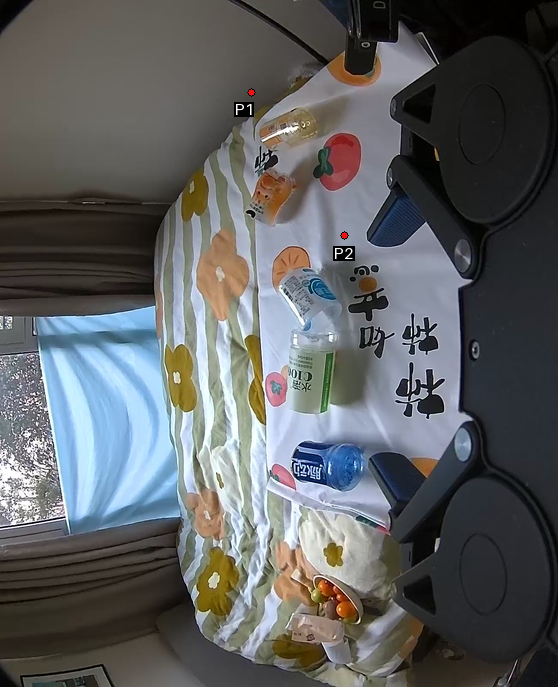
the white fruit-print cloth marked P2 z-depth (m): 0.415
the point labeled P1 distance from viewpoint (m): 0.811
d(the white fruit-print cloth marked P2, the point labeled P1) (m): 0.843
